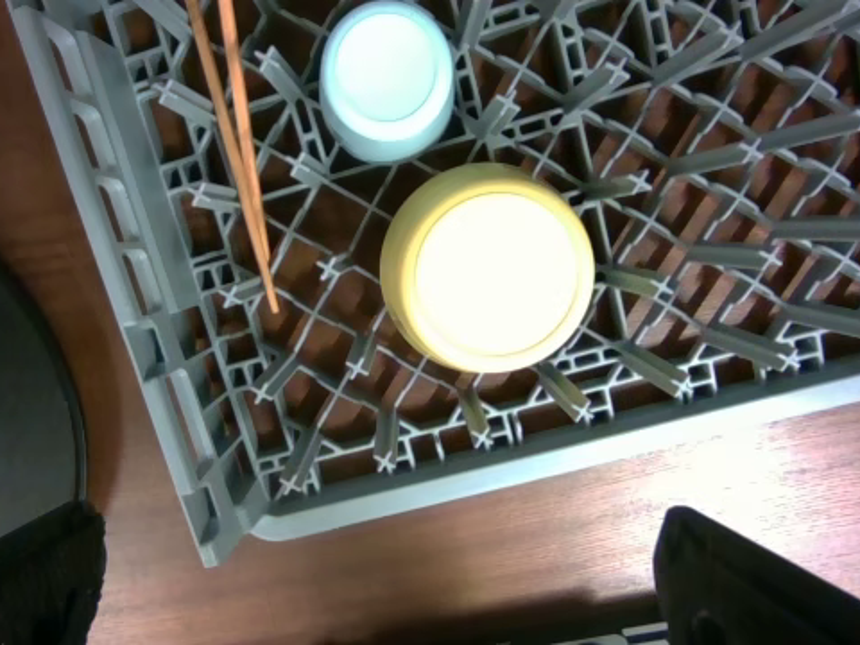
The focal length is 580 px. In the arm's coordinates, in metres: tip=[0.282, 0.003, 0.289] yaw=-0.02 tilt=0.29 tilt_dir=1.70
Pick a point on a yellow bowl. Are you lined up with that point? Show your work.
Yellow bowl: pixel (486, 249)
Where the gripper would land: (395, 328)
Gap right in the image: about 0.044 m
Gap up in the image: about 0.043 m
Image right, in the arm's axes = (cos(yaw), sin(yaw)) = (cos(-0.02), sin(-0.02)) = (1.000, -0.020)
Image up, in the arm's axes = (-sin(yaw), cos(yaw)) = (0.020, 1.000)
Move = gap right * image right + gap up * image up = 0.044 * (1.000, -0.020) + 0.043 * (0.020, 1.000) = (0.045, 0.042) m
Target = tip + move = (0.282, 0.003) + (0.045, 0.042) = (0.327, 0.045) m
Distance to move = sqrt(0.045^2 + 0.042^2) = 0.062 m
Lined up (within 0.02 m)? 0.062 >= 0.02, so no
